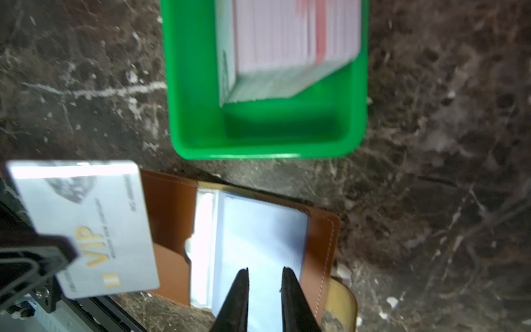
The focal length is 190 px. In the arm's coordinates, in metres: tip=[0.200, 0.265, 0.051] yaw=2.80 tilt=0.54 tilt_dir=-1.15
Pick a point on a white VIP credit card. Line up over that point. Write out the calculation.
White VIP credit card: at (82, 198)
Where the gripper would land: (279, 249)
Gap right in the image ≈ -0.087 m
Gap up in the image ≈ 0.038 m
Image right, in the arm's axes = (cos(yaw), sin(yaw)) = (cos(2.80), sin(2.80)) = (-0.942, 0.335)
Image up, in the arm's axes = (-sin(yaw), cos(yaw)) = (-0.335, -0.942)
Move = gap right · image right + gap up · image up = -0.087 · (-0.942, 0.335) + 0.038 · (-0.335, -0.942) = (0.069, -0.065) m
Goal = tip + move = (0.200, 0.265) + (0.069, -0.065) = (0.269, 0.200) m
Distance to move = √(0.069² + (-0.065)²) = 0.095 m
Lined up before the move (within 0.02 m)? 0.095 ≥ 0.02, so no
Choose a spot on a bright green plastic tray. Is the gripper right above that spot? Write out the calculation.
Bright green plastic tray: at (312, 125)
Where the gripper would land: (279, 249)
Gap right in the image ≈ 0.019 m
Gap up in the image ≈ 0.076 m
Image right, in the arm's axes = (cos(yaw), sin(yaw)) = (cos(2.80), sin(2.80)) = (-0.942, 0.335)
Image up, in the arm's axes = (-sin(yaw), cos(yaw)) = (-0.335, -0.942)
Move = gap right · image right + gap up · image up = 0.019 · (-0.942, 0.335) + 0.076 · (-0.335, -0.942) = (-0.043, -0.065) m
Goal = tip + move = (0.200, 0.265) + (-0.043, -0.065) = (0.157, 0.200) m
Distance to move = √((-0.043)² + (-0.065)²) = 0.078 m
Lined up (within 0.02 m)? 0.078 ≥ 0.02, so no
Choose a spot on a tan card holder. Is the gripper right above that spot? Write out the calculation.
Tan card holder: at (170, 191)
Where the gripper would land: (279, 249)
Gap right in the image ≈ -0.088 m
Gap up in the image ≈ 0.032 m
Image right, in the arm's axes = (cos(yaw), sin(yaw)) = (cos(2.80), sin(2.80)) = (-0.942, 0.335)
Image up, in the arm's axes = (-sin(yaw), cos(yaw)) = (-0.335, -0.942)
Move = gap right · image right + gap up · image up = -0.088 · (-0.942, 0.335) + 0.032 · (-0.335, -0.942) = (0.072, -0.060) m
Goal = tip + move = (0.200, 0.265) + (0.072, -0.060) = (0.272, 0.205) m
Distance to move = √(0.072² + (-0.060)²) = 0.094 m
Lined up (within 0.02 m)? 0.094 ≥ 0.02, so no
